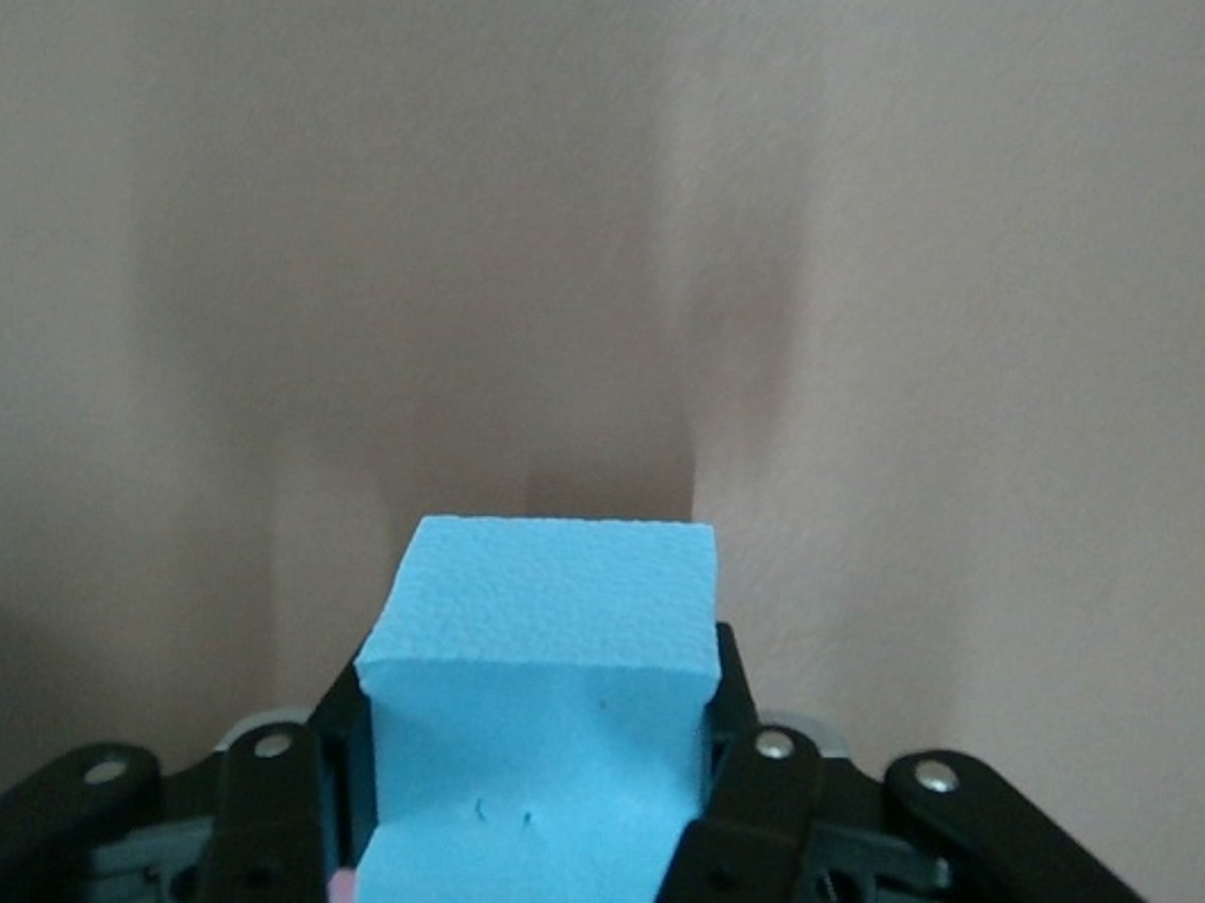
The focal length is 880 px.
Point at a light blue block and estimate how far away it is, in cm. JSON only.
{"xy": [539, 658], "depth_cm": 12.7}
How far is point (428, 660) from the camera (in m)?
0.127
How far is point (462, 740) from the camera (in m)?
0.129
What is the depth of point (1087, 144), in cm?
18.8
